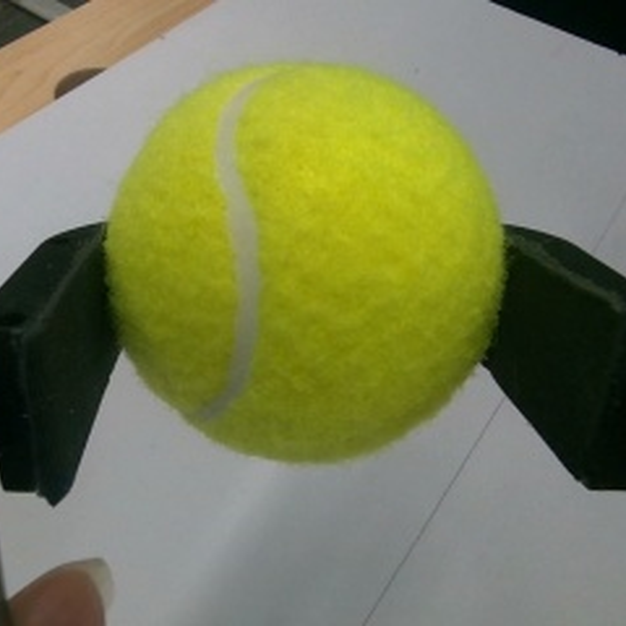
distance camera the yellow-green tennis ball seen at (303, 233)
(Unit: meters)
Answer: Looking through the camera, the yellow-green tennis ball seen at (303, 233) is about 0.080 m away.
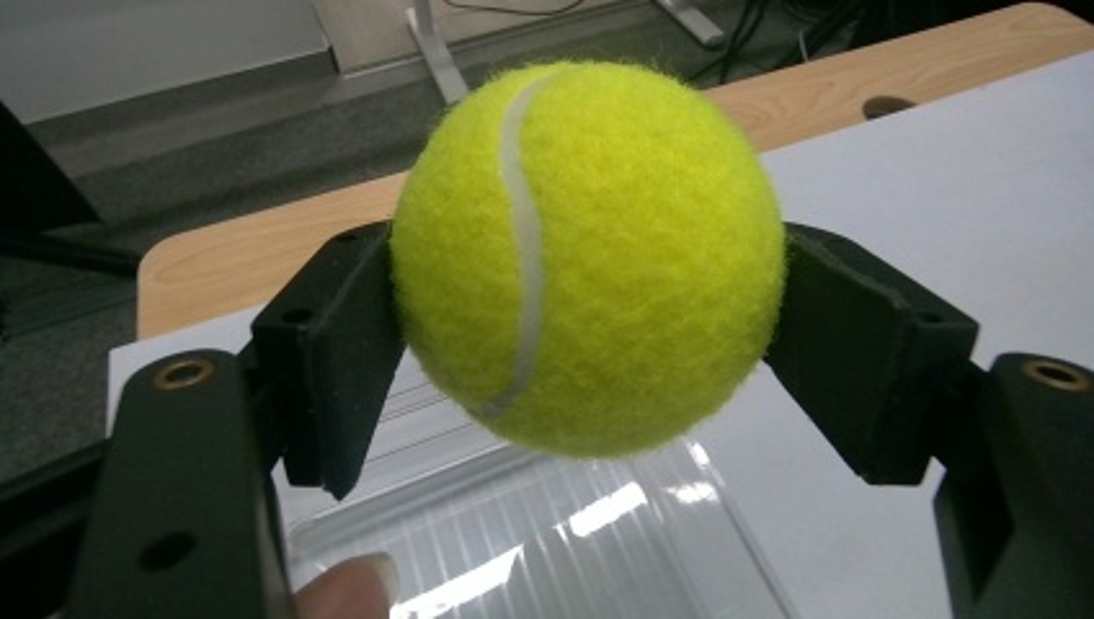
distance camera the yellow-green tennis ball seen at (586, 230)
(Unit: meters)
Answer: Looking through the camera, the yellow-green tennis ball seen at (586, 230) is about 0.079 m away.
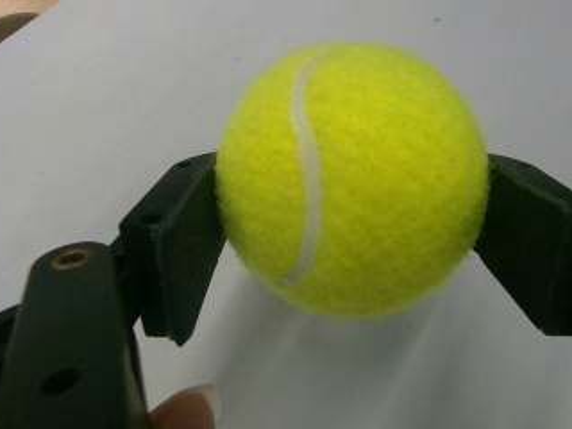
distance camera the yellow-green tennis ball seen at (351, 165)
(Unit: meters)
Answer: Looking through the camera, the yellow-green tennis ball seen at (351, 165) is about 0.081 m away.
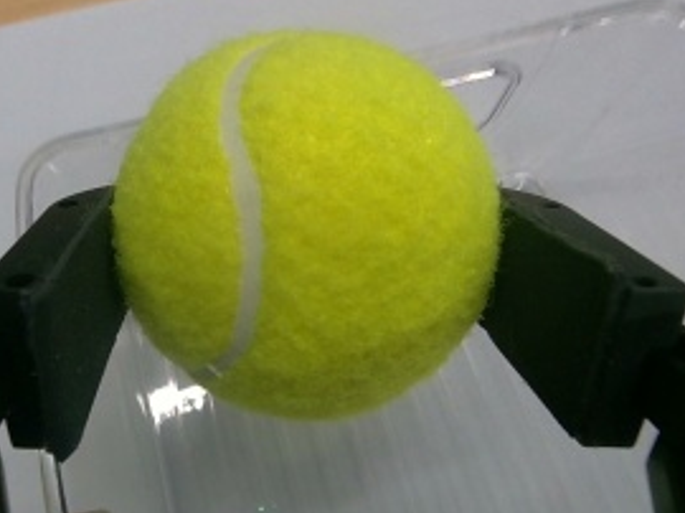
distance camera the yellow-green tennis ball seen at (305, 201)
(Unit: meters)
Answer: Looking through the camera, the yellow-green tennis ball seen at (305, 201) is about 0.079 m away.
